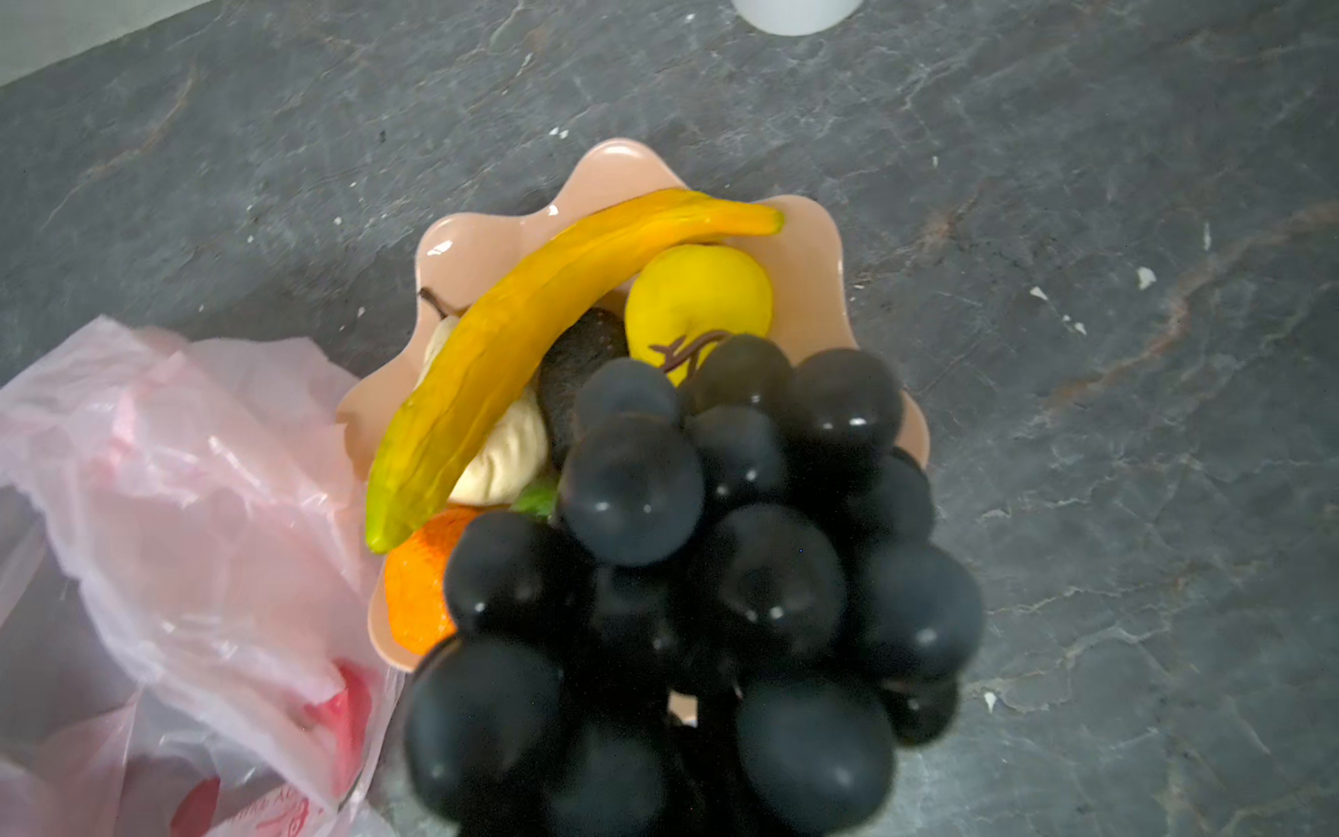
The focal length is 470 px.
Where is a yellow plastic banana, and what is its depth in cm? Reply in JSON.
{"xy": [504, 335], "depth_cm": 18.8}
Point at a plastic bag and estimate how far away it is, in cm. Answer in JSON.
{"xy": [174, 460], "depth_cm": 16.5}
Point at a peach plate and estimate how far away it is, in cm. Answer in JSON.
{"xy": [471, 248], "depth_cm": 23.7}
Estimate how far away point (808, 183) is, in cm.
27.2
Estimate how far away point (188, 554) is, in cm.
16.8
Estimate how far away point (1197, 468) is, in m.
0.217
